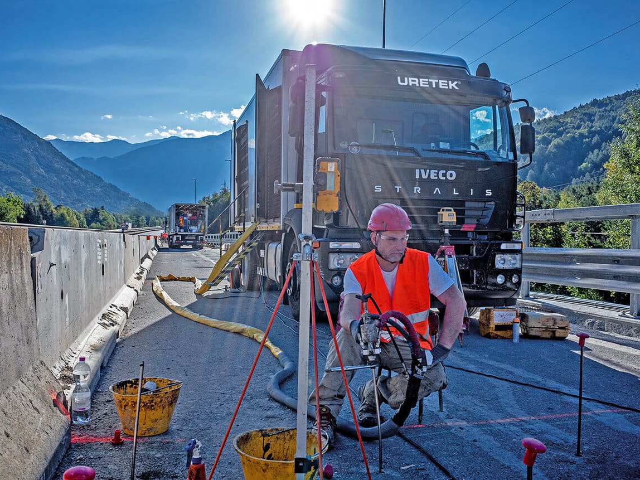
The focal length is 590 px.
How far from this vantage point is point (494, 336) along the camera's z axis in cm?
802

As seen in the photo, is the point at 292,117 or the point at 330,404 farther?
the point at 292,117

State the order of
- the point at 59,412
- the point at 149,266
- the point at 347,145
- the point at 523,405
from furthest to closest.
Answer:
1. the point at 149,266
2. the point at 347,145
3. the point at 523,405
4. the point at 59,412

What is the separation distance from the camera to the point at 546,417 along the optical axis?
4.55 m

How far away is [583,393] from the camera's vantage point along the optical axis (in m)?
5.20

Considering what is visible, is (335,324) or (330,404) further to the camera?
(335,324)

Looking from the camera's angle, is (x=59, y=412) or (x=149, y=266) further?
(x=149, y=266)

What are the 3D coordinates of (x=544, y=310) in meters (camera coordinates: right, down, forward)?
(3.57, 1.12, 9.35)

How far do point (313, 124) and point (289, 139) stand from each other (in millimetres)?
6290

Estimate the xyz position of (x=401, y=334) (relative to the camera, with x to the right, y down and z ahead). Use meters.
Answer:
(0.48, 0.56, 3.49)

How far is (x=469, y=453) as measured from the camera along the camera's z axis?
3788mm

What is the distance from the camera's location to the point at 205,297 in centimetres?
1282

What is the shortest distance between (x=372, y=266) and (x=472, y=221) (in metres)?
4.39

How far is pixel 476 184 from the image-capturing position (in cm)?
811

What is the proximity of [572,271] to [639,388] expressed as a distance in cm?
410

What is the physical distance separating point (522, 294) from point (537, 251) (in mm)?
1114

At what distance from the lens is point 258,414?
15.0ft

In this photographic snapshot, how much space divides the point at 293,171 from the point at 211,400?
4.78m

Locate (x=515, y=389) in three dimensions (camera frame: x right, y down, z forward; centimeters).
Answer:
(177, 136, 533)

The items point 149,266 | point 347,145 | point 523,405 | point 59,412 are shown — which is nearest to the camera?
point 59,412

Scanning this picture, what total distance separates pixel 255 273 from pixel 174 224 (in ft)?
137

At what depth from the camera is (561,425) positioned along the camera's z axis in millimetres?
4351

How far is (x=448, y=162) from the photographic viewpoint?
7960 millimetres
